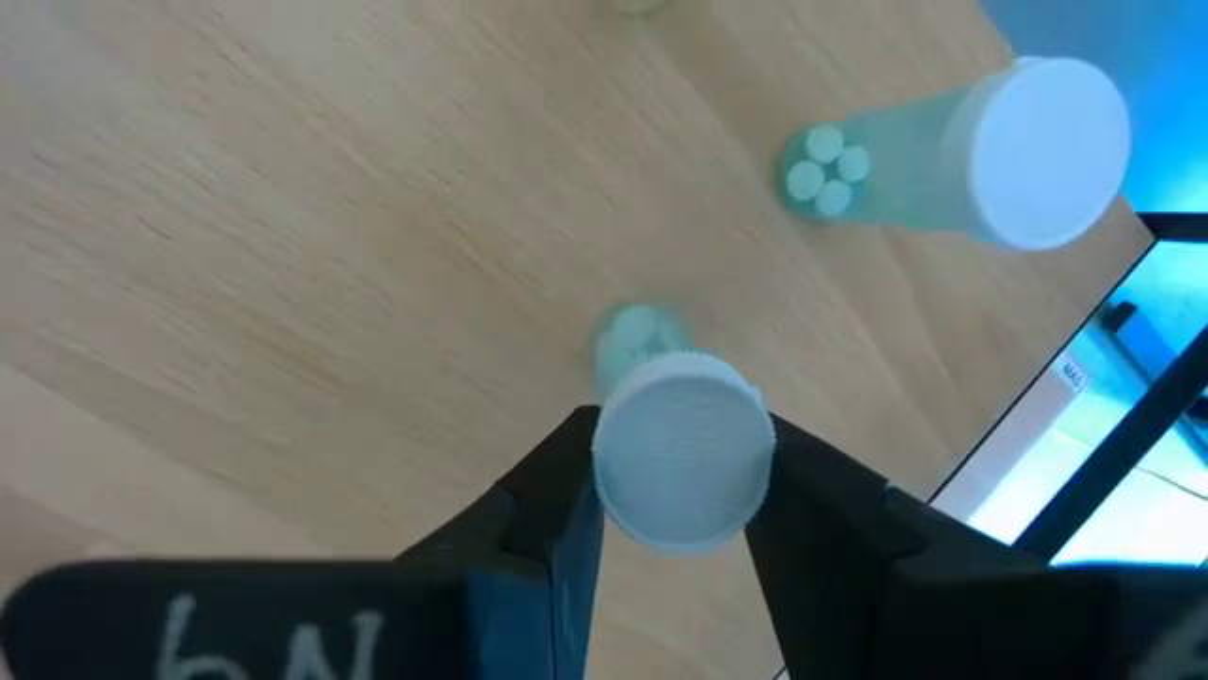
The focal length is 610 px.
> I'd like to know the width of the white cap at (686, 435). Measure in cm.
2.5
